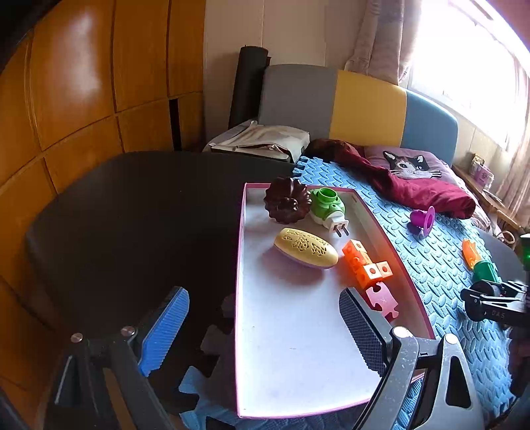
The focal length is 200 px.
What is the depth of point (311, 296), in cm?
19.9
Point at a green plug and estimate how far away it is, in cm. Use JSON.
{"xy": [326, 207], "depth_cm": 26.4}
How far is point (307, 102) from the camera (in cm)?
84.0
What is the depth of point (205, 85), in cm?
111.9
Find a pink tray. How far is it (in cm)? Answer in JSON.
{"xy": [240, 265], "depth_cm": 19.8}
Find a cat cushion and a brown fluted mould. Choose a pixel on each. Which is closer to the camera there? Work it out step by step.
Cat cushion: at (411, 165), depth ≈ 64.4 cm
Brown fluted mould: at (287, 203), depth ≈ 24.0 cm
Depths: 24.0 < 64.4
Answer: brown fluted mould
